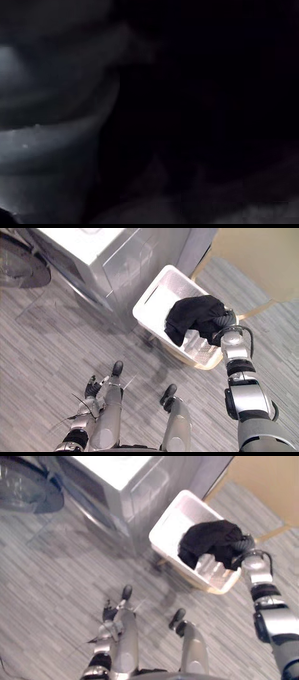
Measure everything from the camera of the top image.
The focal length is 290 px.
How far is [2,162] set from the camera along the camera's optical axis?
63 mm

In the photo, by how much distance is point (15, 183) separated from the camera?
0.07m

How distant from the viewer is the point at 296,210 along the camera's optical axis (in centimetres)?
6.5

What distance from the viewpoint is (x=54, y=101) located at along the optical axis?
0.190 feet

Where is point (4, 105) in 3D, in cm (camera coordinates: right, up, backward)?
(-2.5, 0.1, -5.4)

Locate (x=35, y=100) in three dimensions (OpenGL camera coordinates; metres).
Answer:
(-0.021, 0.002, -0.055)

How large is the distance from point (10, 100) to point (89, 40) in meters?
0.02

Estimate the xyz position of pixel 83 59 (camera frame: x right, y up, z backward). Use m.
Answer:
(-0.012, 0.009, -0.055)

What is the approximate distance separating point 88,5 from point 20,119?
2.7cm

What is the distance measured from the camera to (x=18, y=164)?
0.211ft

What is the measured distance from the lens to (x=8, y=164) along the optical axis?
0.06 m

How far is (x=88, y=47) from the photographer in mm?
54

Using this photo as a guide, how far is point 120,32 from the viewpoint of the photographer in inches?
2.27

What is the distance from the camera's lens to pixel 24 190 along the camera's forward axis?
0.229 ft
